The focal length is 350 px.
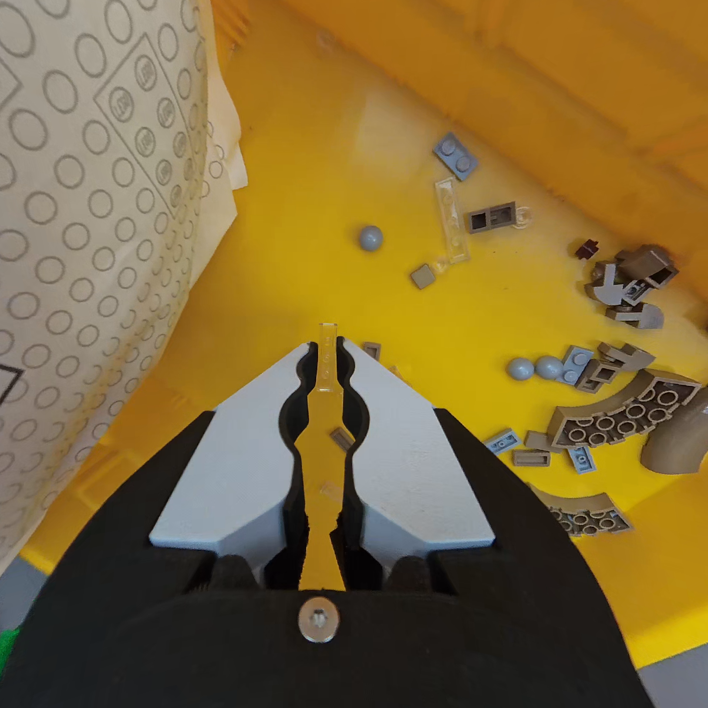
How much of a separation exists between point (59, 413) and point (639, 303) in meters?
0.196

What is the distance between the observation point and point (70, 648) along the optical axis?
0.045m

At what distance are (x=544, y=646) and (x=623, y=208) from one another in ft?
0.410

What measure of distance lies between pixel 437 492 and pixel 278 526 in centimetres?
3.3

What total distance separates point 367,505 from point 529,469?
0.142 metres

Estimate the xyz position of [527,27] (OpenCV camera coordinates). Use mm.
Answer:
(35, -66, 79)

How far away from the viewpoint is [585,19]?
6.9 cm

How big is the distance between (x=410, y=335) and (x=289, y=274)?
0.207 feet

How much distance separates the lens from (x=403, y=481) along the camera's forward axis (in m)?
0.075

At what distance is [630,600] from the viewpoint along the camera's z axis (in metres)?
0.155

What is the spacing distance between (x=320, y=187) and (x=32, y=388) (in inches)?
4.86

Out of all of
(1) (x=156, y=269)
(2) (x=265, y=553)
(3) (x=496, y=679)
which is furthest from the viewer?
(1) (x=156, y=269)

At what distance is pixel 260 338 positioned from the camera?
180 mm

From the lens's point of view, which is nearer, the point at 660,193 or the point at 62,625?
the point at 62,625

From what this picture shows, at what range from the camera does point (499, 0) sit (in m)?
0.076

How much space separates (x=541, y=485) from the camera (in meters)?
0.180

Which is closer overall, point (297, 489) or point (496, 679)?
point (496, 679)

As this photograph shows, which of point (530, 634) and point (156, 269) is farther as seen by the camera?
point (156, 269)

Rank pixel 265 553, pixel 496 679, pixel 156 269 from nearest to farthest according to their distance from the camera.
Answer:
1. pixel 496 679
2. pixel 265 553
3. pixel 156 269

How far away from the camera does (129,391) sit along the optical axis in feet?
0.379

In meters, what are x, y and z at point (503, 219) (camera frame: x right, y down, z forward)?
(0.055, -0.050, 0.140)

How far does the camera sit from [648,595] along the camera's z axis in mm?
151

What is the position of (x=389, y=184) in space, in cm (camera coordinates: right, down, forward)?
(1.3, -6.7, 14.7)
